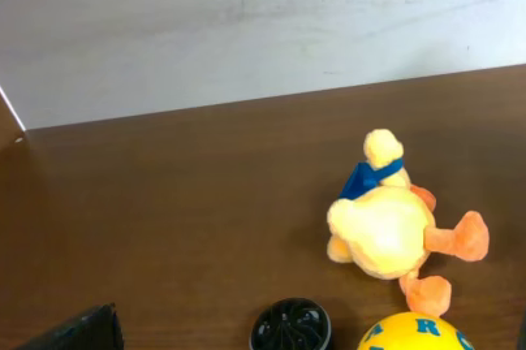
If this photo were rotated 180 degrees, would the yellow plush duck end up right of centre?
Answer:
no
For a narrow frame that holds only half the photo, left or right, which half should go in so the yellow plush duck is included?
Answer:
right
